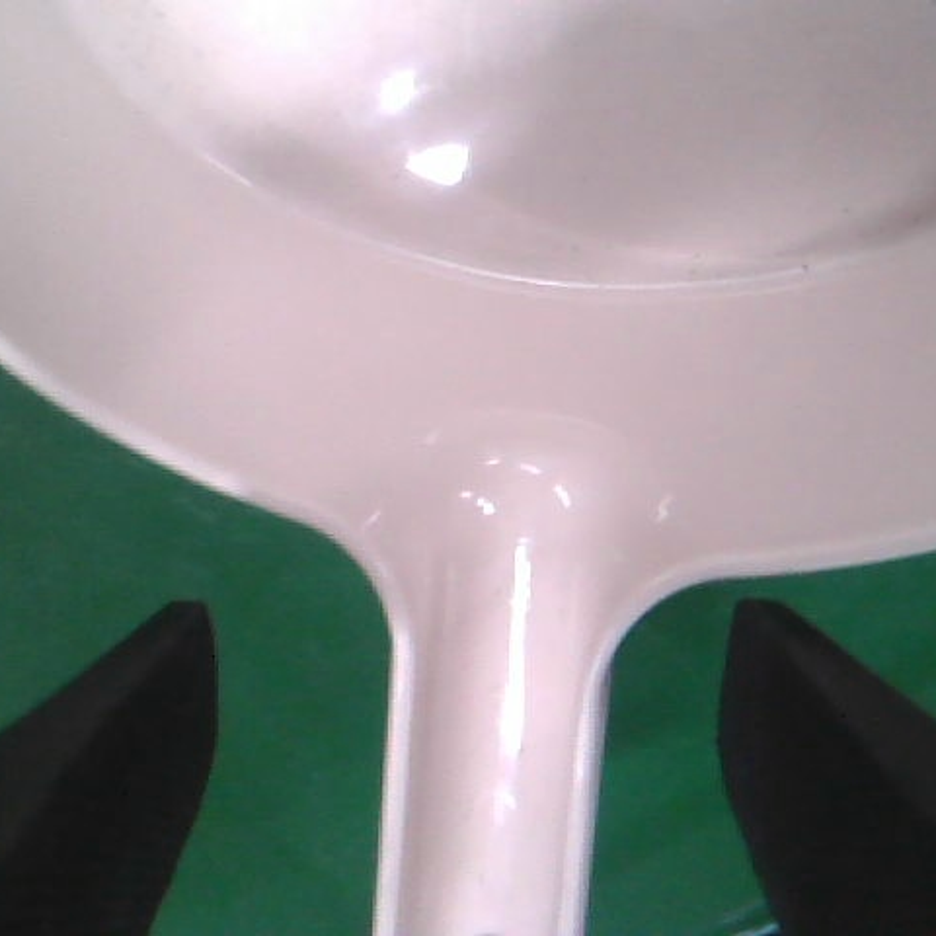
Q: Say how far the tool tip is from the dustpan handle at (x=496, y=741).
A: I estimate 0.015 m.
